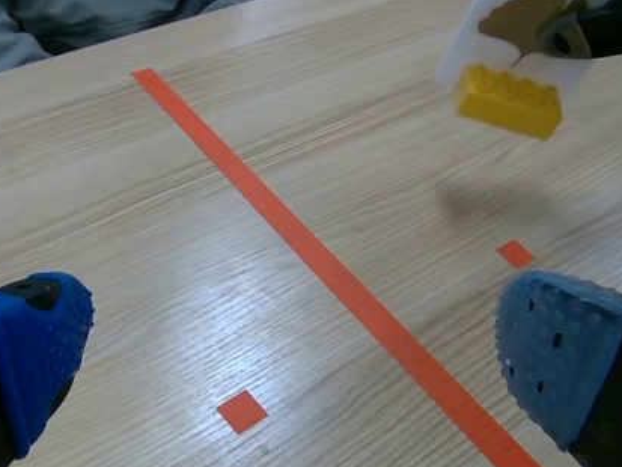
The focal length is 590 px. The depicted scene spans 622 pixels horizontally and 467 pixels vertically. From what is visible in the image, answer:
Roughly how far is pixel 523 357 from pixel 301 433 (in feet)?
0.700

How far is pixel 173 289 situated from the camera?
0.359 metres

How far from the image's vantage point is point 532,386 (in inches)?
4.25

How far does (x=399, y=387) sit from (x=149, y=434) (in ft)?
0.451

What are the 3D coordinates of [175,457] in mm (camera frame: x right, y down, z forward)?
(-68, 113, 286)

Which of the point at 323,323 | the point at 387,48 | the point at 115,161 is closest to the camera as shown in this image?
the point at 323,323

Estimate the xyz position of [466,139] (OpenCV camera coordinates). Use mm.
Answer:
(123, -75, 496)

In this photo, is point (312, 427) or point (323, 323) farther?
point (323, 323)

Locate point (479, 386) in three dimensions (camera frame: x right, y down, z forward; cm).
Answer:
(9.3, 8.6, 33.6)

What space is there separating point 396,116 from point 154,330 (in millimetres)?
282

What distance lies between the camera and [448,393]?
12.97 inches

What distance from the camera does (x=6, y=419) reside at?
3.53 inches

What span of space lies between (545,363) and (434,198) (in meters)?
0.345

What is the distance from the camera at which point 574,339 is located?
0.098 meters

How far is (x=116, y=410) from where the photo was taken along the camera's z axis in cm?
29.9

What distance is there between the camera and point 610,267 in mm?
412

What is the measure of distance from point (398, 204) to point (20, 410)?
14.32 inches

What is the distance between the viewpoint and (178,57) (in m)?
0.545

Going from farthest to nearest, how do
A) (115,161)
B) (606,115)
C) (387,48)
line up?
(387,48), (606,115), (115,161)

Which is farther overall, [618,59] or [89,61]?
[618,59]

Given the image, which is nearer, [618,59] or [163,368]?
[163,368]

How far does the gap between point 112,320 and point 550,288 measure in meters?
0.287

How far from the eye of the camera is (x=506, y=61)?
1.333 feet
